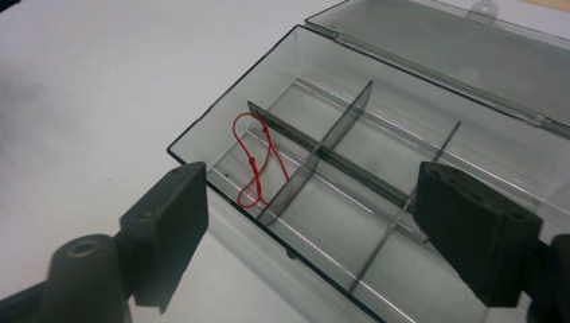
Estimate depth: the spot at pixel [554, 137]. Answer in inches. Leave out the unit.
5.6
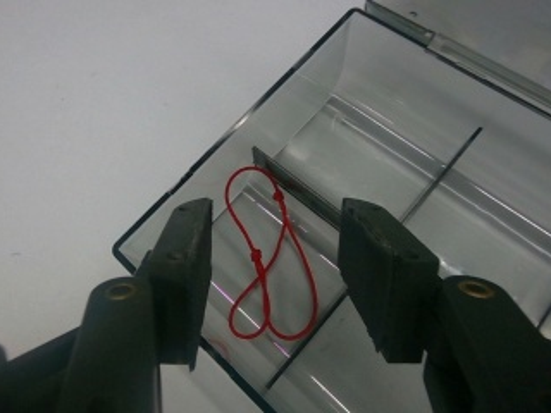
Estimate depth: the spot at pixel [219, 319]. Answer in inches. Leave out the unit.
5.8
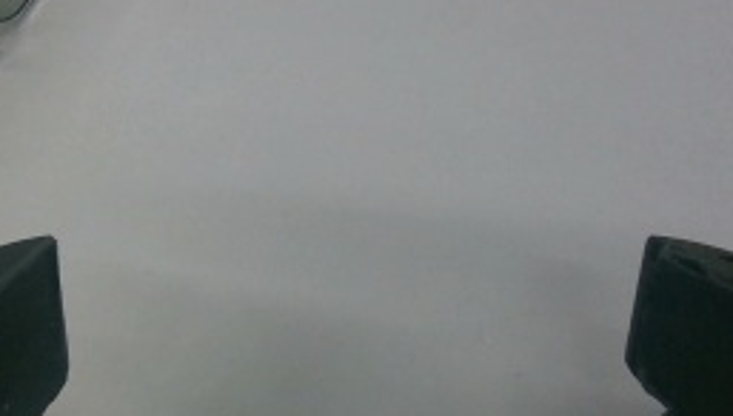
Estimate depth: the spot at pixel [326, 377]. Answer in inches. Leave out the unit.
4.8
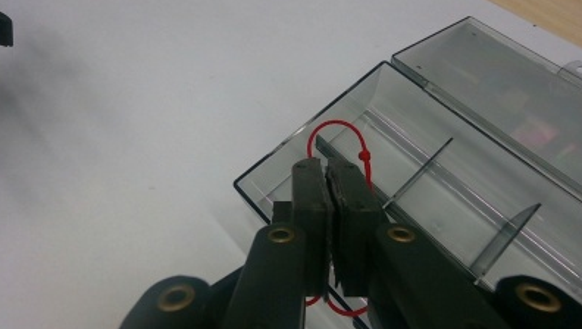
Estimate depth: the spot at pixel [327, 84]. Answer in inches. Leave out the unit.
9.8
